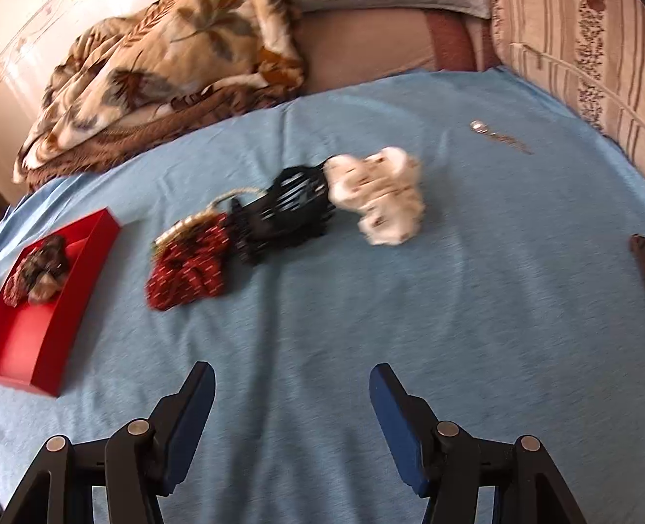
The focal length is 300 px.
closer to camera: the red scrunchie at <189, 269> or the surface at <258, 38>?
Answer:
The red scrunchie at <189, 269>.
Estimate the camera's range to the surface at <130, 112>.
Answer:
42.6cm.
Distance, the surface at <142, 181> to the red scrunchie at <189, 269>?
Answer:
28.6cm.
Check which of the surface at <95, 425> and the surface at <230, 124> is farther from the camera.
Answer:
The surface at <230, 124>.
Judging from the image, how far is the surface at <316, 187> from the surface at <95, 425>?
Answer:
25.5cm.
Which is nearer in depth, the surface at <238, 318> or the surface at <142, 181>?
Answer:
The surface at <238, 318>.
